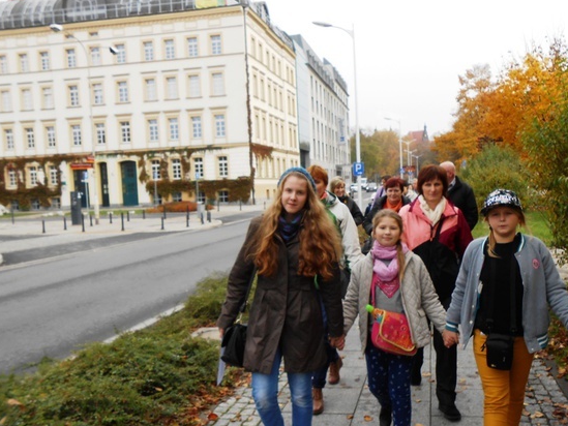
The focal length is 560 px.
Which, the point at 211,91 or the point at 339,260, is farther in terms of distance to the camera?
the point at 211,91

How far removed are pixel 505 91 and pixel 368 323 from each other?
26.0 meters

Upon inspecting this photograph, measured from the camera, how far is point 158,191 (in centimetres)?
5330

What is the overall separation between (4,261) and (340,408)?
1632 centimetres

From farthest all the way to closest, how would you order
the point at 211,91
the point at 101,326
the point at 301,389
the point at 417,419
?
the point at 211,91, the point at 101,326, the point at 417,419, the point at 301,389

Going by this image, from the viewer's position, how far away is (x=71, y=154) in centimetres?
5585

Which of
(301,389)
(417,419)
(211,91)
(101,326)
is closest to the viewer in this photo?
(301,389)

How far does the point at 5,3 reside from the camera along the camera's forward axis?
61057mm

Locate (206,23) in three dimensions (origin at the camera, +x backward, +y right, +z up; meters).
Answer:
(-52.43, -7.09, 17.38)

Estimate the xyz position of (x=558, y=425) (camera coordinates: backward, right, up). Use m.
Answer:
(-4.07, 2.04, -1.58)

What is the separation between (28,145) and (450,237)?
59.5m

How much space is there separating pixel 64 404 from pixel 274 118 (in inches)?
2256

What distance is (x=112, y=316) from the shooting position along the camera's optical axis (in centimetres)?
923

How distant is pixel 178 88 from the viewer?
5349 centimetres

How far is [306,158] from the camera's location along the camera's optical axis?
247 ft

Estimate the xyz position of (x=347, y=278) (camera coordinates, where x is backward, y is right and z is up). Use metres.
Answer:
(-4.70, 0.53, -0.55)

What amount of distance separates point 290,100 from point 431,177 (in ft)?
210

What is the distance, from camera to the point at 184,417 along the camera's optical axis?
4.62 meters

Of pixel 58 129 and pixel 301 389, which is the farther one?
pixel 58 129

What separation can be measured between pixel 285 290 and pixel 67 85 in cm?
5789

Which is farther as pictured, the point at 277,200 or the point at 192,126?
the point at 192,126

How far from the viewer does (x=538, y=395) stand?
470 cm

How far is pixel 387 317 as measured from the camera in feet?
12.3
